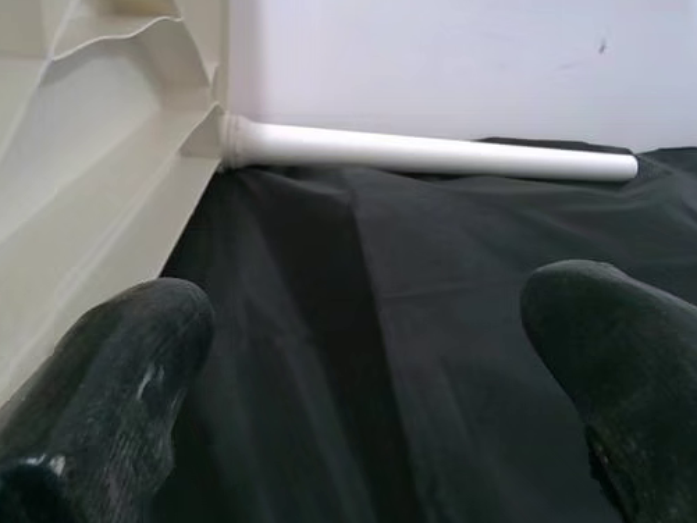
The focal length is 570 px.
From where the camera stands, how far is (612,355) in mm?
80

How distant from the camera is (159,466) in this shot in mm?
74

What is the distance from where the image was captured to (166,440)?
3.02 inches

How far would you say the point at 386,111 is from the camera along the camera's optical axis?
524 millimetres

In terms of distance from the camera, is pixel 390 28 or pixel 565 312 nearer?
pixel 565 312

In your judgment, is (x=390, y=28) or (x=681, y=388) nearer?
(x=681, y=388)

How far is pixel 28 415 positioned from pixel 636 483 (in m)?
0.073

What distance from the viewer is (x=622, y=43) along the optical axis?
0.537 meters

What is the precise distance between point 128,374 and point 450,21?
50.3cm

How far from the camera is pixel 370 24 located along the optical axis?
489mm

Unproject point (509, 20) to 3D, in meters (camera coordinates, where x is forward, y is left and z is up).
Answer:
(0.510, -0.146, 0.220)

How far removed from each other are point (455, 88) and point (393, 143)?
0.380 ft

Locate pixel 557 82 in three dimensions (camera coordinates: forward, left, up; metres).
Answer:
(0.543, -0.199, 0.172)

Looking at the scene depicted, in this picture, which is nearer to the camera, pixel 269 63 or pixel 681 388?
pixel 681 388

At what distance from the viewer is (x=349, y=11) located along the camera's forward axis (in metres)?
0.481

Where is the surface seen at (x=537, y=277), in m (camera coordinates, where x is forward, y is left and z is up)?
(0.100, -0.033, -0.003)

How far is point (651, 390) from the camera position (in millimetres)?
72

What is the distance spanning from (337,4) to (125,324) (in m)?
0.464

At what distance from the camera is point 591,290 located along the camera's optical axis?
0.088m
